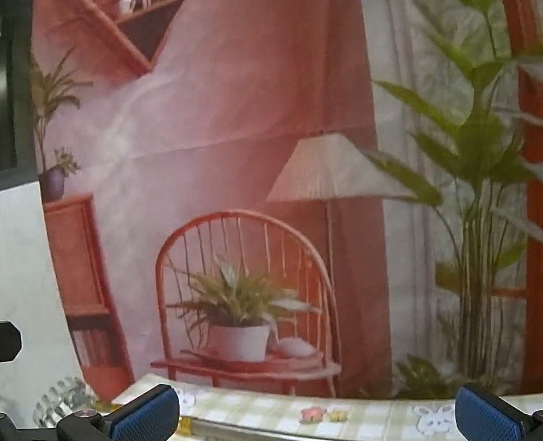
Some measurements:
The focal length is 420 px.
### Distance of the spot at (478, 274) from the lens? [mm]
Roughly 740 mm.

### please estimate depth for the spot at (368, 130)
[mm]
Roughly 769 mm.

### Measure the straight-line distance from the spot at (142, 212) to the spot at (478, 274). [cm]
Roughly 72.2 cm.

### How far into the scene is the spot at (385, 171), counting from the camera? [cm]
Roughly 77.1 cm.

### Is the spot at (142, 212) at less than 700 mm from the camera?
Nope.

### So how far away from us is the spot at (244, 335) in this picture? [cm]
Roughly 90.8 cm.

